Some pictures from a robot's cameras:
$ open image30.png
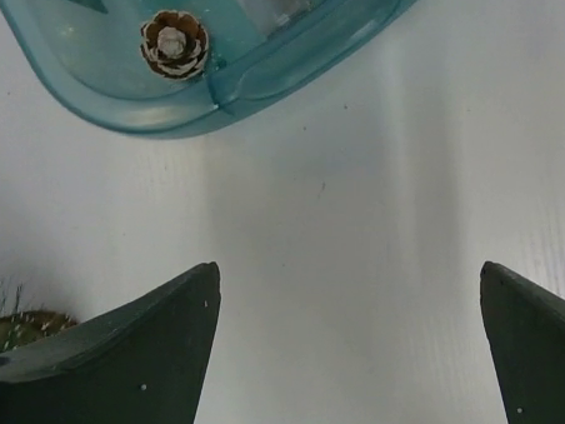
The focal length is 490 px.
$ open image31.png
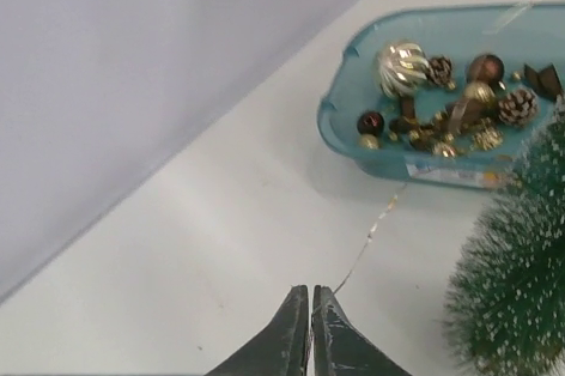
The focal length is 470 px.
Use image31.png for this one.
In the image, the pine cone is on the right.
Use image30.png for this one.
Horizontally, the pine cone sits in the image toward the left.
